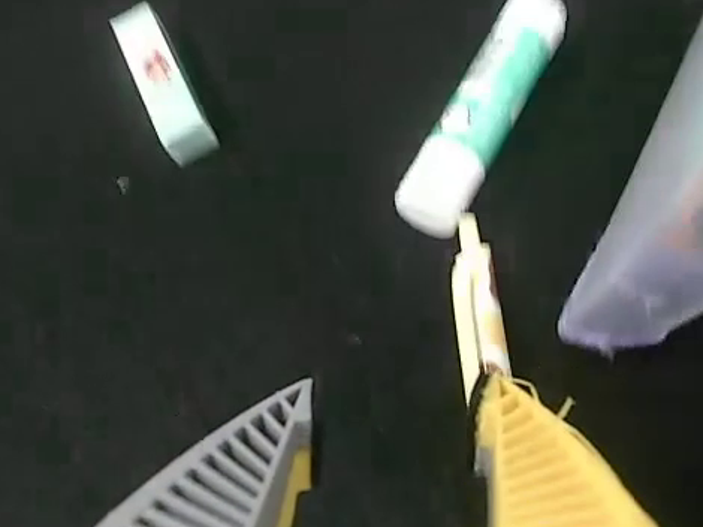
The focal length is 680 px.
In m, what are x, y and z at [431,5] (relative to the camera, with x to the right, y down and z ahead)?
(0.030, -0.096, 0.253)

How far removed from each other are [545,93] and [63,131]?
0.600 feet

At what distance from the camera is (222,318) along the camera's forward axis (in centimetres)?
22.7

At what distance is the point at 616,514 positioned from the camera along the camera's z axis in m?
0.091

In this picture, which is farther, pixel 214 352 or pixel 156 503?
pixel 214 352

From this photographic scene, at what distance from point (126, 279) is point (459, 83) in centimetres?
13.6

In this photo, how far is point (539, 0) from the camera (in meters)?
0.224

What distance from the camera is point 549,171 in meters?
0.222

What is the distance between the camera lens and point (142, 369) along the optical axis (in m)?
0.228

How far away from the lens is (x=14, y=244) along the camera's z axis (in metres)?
0.256

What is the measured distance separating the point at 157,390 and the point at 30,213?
9.1 centimetres

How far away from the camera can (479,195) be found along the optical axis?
22.4 cm

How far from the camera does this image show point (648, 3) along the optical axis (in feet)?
0.773

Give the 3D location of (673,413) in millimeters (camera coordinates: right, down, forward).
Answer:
(90, 42, 190)

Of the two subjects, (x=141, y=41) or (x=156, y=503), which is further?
(x=141, y=41)

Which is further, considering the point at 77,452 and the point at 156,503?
the point at 77,452

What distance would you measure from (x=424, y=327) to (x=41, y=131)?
173 mm
